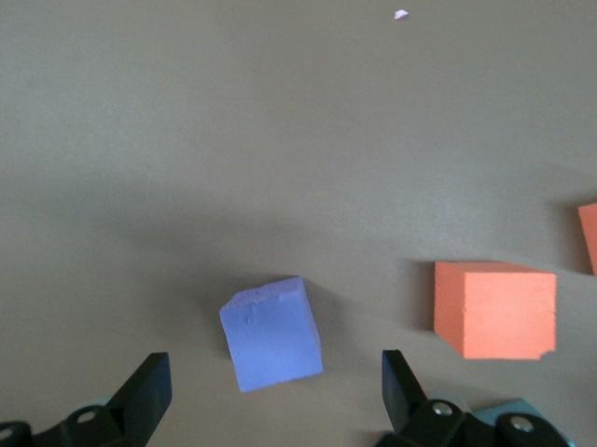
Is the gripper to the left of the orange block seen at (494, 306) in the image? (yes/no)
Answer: Yes.
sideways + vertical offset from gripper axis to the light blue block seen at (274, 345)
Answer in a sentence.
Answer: Move 0.006 m left and 0.031 m down.
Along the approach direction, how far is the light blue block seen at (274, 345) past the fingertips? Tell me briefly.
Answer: Roughly 0.078 m.
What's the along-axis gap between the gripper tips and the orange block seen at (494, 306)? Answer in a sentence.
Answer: That'd be 0.077 m.
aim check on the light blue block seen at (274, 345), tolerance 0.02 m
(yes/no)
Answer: No.
